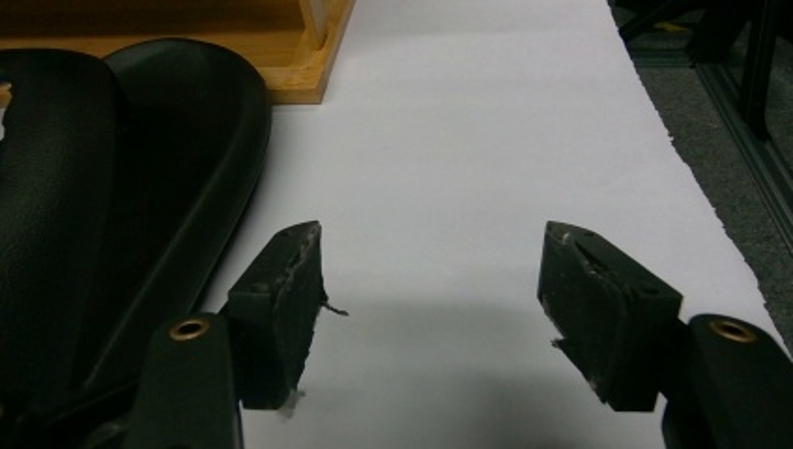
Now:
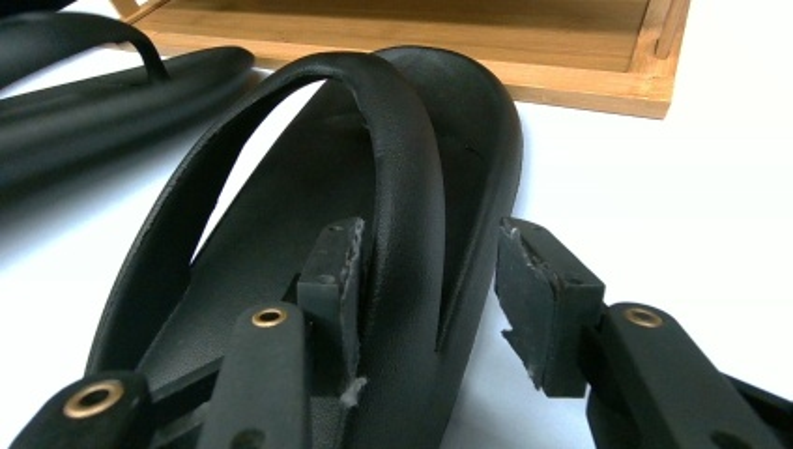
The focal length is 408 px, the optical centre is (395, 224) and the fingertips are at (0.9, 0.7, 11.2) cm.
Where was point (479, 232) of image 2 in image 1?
[76, 263]
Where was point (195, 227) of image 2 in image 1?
out of view
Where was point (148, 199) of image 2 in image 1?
out of view
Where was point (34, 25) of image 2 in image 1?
out of view
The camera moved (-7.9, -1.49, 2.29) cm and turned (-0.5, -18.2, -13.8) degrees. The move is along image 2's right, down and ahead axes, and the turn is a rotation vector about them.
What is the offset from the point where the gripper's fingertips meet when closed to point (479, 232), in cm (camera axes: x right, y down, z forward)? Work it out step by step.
In image 1: (76, 263)
Lens distortion: small
Without the rotation = (76, 263) rotated by (0.5, 18.2, 13.8) degrees = (247, 203)
Parallax in x = 247 - 479 = -232 px
Pixels from centre = 247 - 395 = -148 px
Depth = (focal length * move right - pixels from centre * move ahead) / parallax = (408 * (-7.9) - (-148) * 2.29) / (-232) = (-3223.2 - (-338.92)) / (-232) = -2884.28 / (-232) = 12.4 cm
Right of the camera = (x - centre x) * depth / focal length = (479 - 395) * 12.4 / 408 = 2.6 cm
Down from the camera = (y - centre y) * depth / focal length = (232 - 224) * 12.4 / 408 = 0.2 cm
From the fingertips = (right, down, depth) - fingertips = (2.6, 0.2, 12.4) - (0.9, 0.7, 11.2) = (1.7, -0.5, 1.2) cm
Between the fingers? maybe
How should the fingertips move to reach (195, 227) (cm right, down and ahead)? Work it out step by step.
In image 1: out of view, so can't triangulate
Estimated depth: about 15.9 cm
Right of the camera = (x - centre x) * depth / focal length = (195 - 395) * 15.9 / 408 = -7.8 cm
Down from the camera = (y - centre y) * depth / focal length = (227 - 224) * 15.9 / 408 = 0.1 cm
From the fingertips = (right, down, depth) - fingertips = (-7.8, 0.1, 15.9) - (0.9, 0.7, 11.2) = (-8.7, -0.6, 4.7) cm
Between the fingers? no
